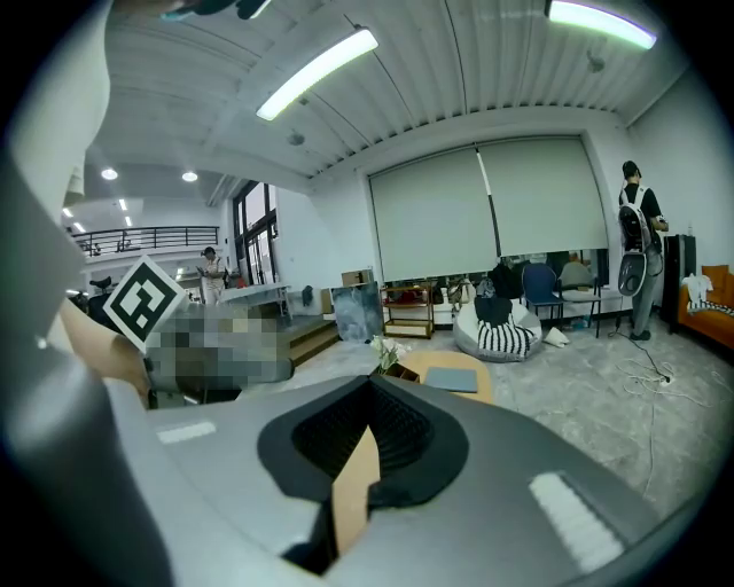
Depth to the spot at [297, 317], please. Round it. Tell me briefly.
Roughly 3.2m from the viewpoint.
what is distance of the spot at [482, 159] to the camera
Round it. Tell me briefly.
Around 1.7m.
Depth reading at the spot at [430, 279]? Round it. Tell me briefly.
2.3m.
